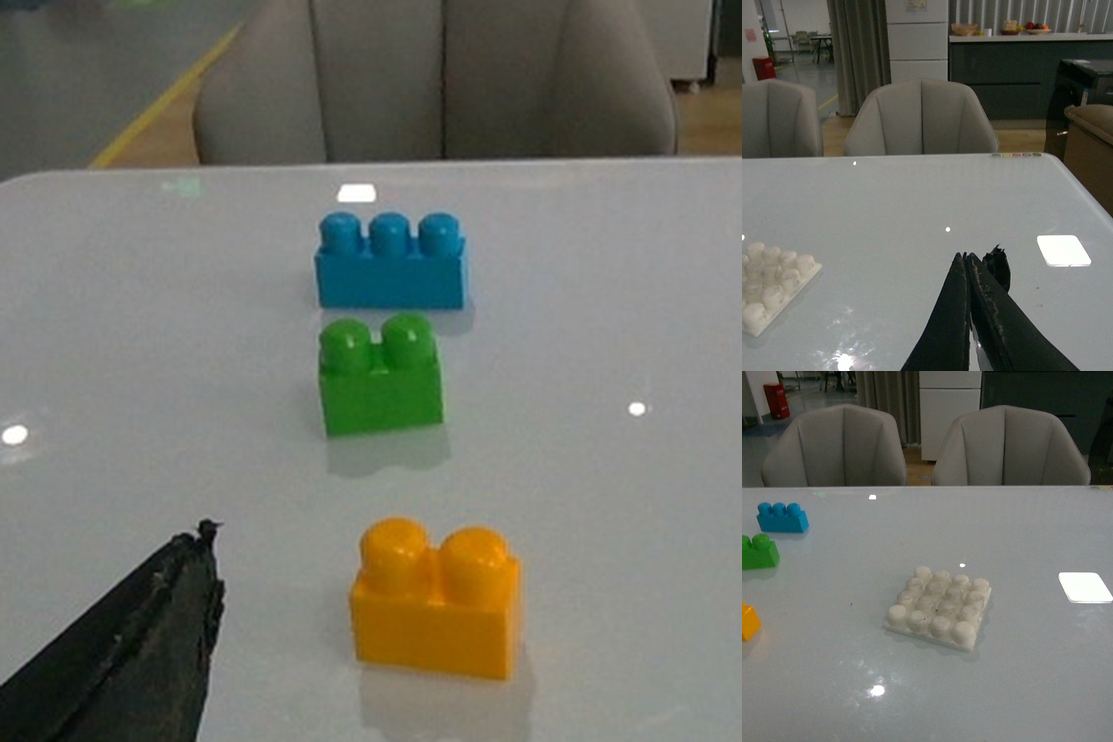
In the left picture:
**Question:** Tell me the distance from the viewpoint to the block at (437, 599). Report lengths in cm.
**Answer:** It's roughly 38.9 centimeters from the lens.

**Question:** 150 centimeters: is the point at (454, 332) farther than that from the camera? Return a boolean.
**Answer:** false

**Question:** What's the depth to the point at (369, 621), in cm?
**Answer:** The depth is 40.4 centimeters.

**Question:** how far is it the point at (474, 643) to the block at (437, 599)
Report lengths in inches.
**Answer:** Estimated: 1.0 inches.

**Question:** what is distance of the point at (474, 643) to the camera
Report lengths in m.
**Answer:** Maybe 0.395 meters.

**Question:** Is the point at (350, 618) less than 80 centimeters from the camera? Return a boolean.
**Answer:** true

